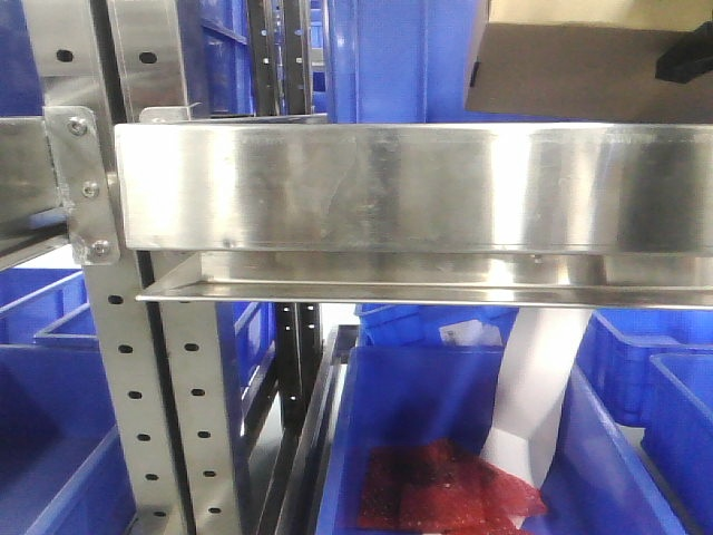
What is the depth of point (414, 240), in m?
0.300
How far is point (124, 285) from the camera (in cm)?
46.8
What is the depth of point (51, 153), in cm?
42.5
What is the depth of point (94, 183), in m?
0.431
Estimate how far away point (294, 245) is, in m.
0.305
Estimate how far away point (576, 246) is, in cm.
29.6
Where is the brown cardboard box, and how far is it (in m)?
(569, 71), 0.379 m
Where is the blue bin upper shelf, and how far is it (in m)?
(390, 61), 0.534 m
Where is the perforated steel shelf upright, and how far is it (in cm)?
(169, 412), 51.6 cm
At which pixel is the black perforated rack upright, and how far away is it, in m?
(280, 32), 1.030 m
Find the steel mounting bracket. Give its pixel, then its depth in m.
(77, 153), 0.422 m
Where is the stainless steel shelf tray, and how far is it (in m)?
(527, 214), 0.293 m
